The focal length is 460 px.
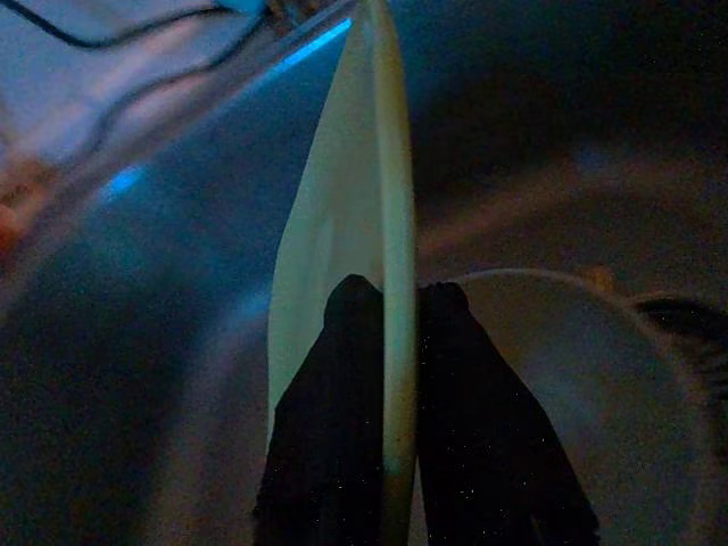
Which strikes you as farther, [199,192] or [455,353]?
[199,192]

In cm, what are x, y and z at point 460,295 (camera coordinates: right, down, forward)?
(1.8, 0.5, 8.6)

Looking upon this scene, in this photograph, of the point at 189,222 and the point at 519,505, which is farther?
the point at 189,222

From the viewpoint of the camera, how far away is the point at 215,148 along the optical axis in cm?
28.8

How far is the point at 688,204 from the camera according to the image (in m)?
0.257

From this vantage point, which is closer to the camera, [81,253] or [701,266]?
[701,266]

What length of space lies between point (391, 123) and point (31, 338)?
11.89 inches

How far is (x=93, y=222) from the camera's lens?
306 mm

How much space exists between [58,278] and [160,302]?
0.065 m

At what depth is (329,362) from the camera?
68 millimetres

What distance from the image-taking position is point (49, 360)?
285 millimetres

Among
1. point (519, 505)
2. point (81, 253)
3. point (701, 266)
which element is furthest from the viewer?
point (81, 253)

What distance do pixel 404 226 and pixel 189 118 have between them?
25.5 cm

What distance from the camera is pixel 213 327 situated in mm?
358

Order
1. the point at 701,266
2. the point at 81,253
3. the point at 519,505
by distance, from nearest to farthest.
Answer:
1. the point at 519,505
2. the point at 701,266
3. the point at 81,253

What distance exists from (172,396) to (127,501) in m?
0.072

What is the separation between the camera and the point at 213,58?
0.342 metres

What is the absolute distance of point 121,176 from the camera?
0.979 feet

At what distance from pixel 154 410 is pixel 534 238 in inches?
11.41

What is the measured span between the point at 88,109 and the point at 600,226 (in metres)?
0.389

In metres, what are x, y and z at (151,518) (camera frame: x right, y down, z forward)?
(-0.134, 0.162, 0.294)

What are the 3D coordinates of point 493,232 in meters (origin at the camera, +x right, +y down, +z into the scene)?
(0.091, -0.023, 0.316)

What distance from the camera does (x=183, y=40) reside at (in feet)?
1.098
